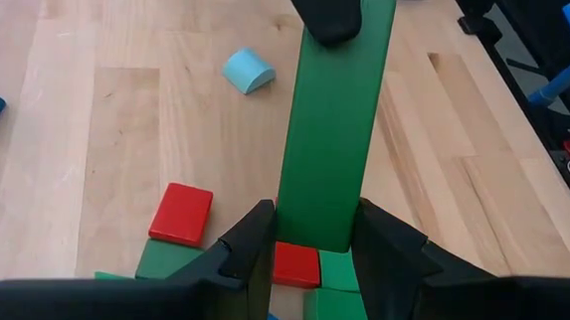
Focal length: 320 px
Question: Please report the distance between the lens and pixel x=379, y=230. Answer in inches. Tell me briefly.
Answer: From the viewpoint of this photo, pixel x=379, y=230 is 3.2 inches away.

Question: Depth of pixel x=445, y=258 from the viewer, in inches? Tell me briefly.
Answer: Seen from the camera, pixel x=445, y=258 lies at a depth of 2.6 inches.

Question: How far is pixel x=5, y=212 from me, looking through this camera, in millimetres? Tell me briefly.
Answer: In camera coordinates, pixel x=5, y=212 has a depth of 188 millimetres.

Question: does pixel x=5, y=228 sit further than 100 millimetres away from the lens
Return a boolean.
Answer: True

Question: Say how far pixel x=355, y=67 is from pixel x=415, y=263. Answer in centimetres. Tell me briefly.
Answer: Pixel x=355, y=67 and pixel x=415, y=263 sit about 5.5 centimetres from each other.

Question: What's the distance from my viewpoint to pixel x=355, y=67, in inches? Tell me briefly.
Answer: Pixel x=355, y=67 lies at roughly 3.6 inches from the camera.

